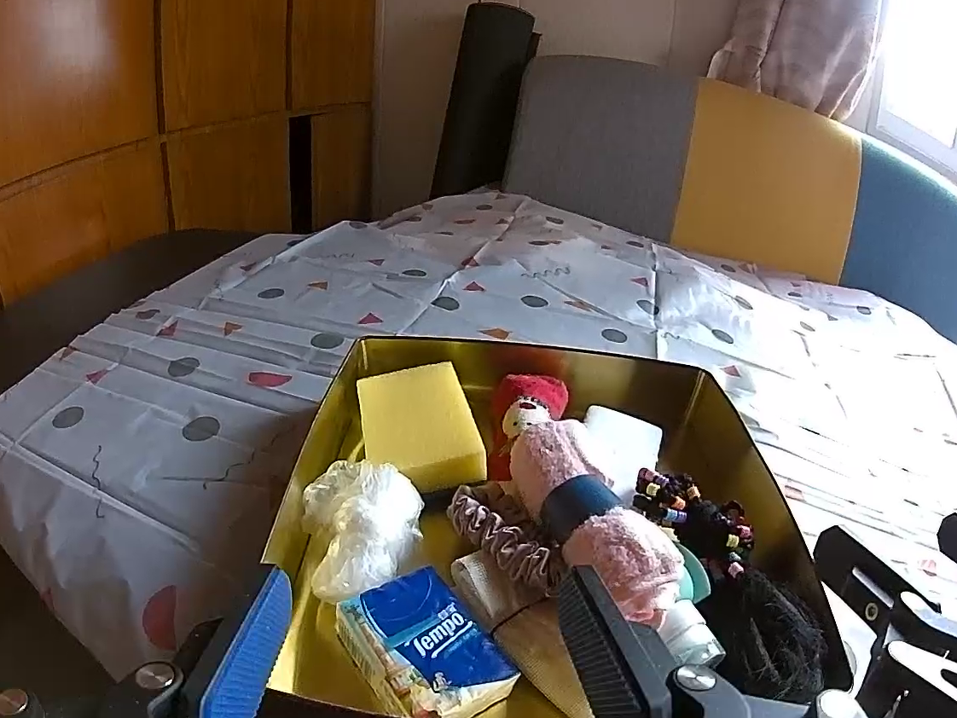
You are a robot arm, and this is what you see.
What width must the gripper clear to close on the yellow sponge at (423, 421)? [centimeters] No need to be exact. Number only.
7
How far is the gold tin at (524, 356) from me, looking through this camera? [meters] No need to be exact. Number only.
0.38
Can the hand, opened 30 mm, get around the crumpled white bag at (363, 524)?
No
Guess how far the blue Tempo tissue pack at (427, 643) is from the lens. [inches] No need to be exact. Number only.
8
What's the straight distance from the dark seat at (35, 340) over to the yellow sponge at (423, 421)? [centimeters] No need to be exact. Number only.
50
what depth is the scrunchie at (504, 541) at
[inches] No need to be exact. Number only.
10
